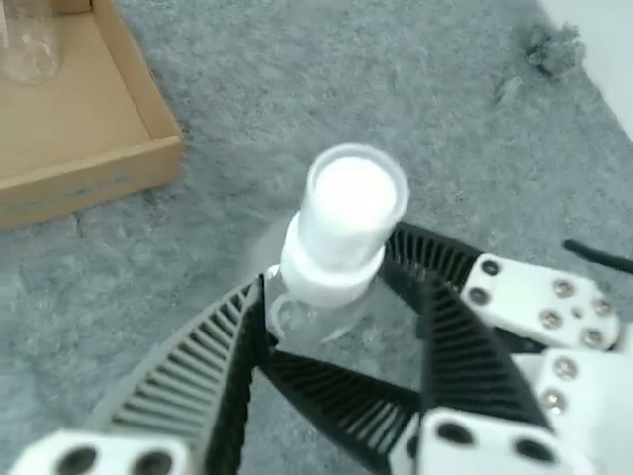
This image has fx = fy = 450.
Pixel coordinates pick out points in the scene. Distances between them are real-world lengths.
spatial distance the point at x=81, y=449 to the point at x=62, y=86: 32.6 cm
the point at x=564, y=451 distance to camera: 6.9 cm
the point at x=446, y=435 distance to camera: 7.3 cm
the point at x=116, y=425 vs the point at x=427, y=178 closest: the point at x=116, y=425
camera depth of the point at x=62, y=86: 32.6 cm
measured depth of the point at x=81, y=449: 7.3 cm
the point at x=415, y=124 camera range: 41.2 cm
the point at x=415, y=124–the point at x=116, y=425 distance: 38.1 cm
